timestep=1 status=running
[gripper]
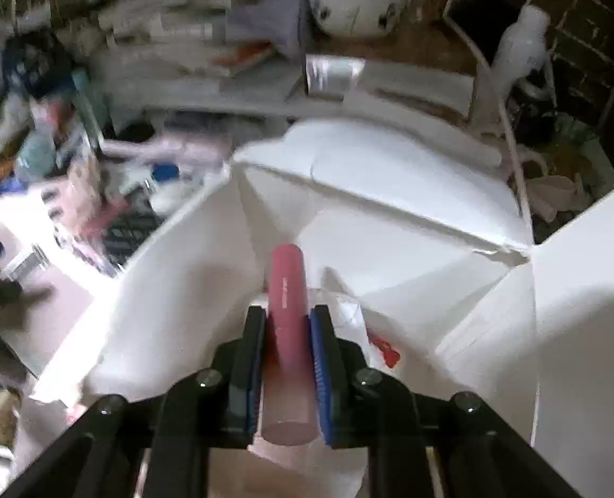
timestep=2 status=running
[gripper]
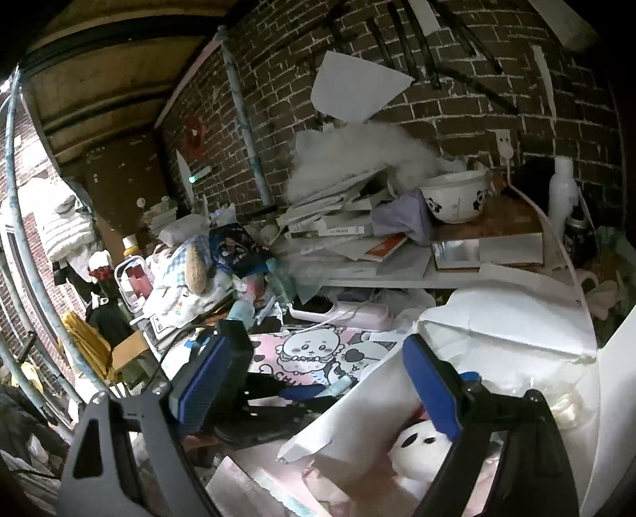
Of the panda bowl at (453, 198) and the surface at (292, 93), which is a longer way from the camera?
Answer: the surface at (292, 93)
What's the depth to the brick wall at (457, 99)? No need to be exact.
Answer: 16 inches
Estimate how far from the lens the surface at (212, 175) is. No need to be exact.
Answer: 46 inches
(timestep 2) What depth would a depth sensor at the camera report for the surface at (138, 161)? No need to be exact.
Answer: 51 inches
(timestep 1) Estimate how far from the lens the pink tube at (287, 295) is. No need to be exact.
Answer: 5 inches
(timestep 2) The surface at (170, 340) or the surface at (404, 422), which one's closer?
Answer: the surface at (404, 422)
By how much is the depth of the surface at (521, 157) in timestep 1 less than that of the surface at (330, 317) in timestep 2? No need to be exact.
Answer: 7 inches
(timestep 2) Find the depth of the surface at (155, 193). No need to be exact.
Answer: 56 inches
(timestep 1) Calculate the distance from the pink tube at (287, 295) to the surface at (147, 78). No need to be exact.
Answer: 14 inches
